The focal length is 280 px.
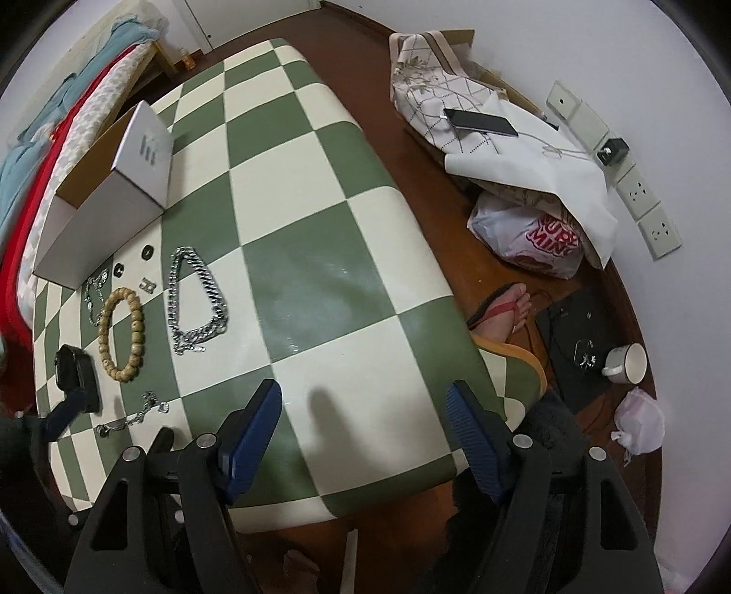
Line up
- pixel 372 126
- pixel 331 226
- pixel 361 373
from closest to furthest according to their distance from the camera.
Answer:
pixel 361 373
pixel 331 226
pixel 372 126

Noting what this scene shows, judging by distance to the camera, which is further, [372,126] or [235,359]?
[372,126]

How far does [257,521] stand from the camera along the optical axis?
0.127m

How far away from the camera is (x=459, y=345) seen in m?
0.139

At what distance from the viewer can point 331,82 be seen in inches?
31.55

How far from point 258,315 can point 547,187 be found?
0.429 metres

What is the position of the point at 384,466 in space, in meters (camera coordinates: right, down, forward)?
(0.011, 0.080, 0.129)

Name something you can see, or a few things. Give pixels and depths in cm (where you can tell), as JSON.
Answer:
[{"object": "phone", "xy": [480, 121], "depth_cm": 43.9}, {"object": "mug", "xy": [626, 363]}]

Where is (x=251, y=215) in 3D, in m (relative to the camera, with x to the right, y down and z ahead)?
(-0.075, -0.063, 0.170)

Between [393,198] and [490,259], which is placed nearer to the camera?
[393,198]

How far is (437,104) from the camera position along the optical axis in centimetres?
45.9

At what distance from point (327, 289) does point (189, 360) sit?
101 millimetres

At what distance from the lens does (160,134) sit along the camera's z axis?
18.1 centimetres

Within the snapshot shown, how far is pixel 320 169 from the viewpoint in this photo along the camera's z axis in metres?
0.172

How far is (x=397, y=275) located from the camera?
0.150 metres

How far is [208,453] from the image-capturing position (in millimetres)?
66

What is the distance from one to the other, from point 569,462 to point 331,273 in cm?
14.2

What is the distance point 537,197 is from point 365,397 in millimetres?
452
